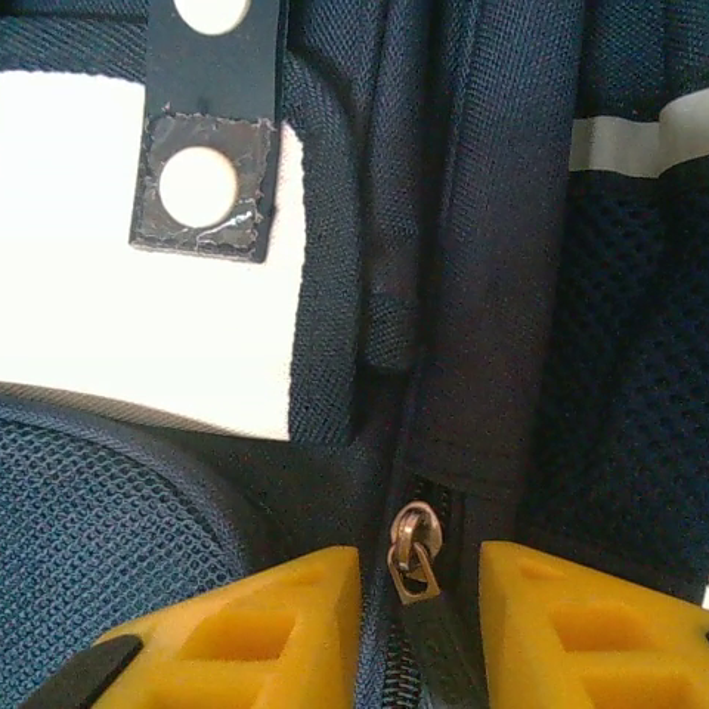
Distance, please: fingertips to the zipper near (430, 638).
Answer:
1.0 cm
